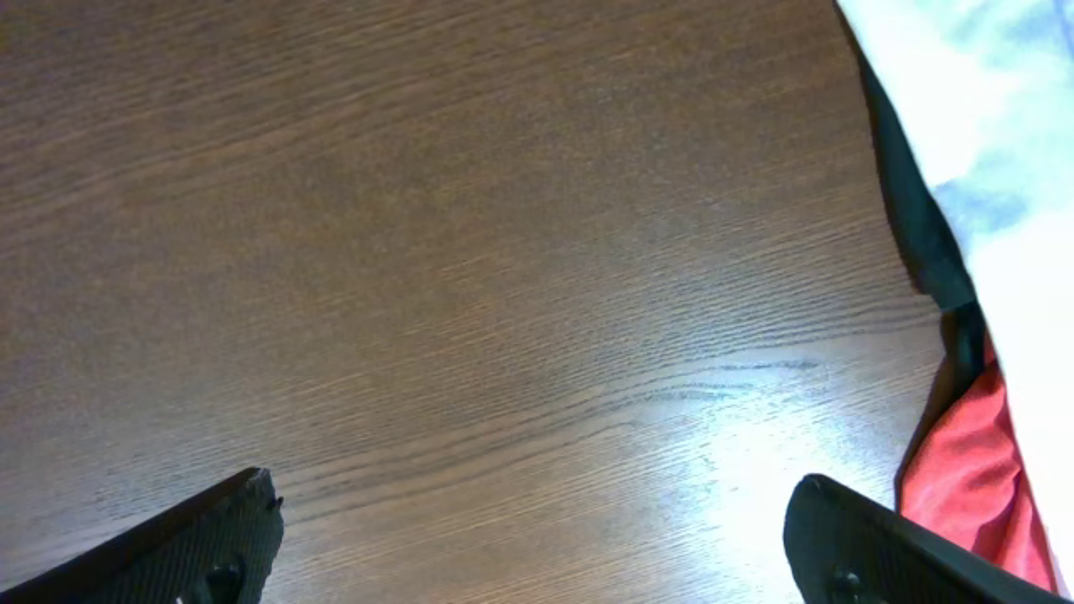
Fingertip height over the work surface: 16.6 cm.
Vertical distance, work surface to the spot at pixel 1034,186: 3.2 cm.
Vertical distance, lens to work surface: 25.1 cm.
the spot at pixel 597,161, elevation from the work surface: 0.0 cm.
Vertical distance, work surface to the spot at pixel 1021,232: 3.1 cm.
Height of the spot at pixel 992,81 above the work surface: 2.8 cm.
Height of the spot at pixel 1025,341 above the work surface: 2.1 cm.
